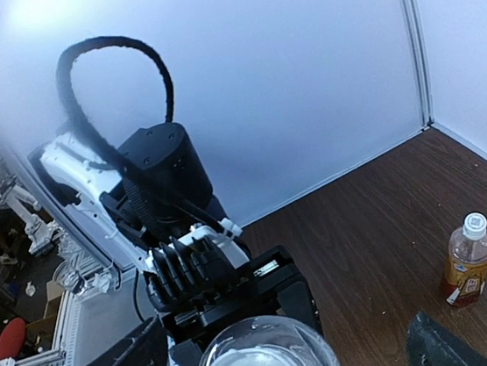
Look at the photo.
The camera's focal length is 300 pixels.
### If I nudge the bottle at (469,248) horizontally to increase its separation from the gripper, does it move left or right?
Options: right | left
right

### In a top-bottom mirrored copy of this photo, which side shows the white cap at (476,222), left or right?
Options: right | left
right

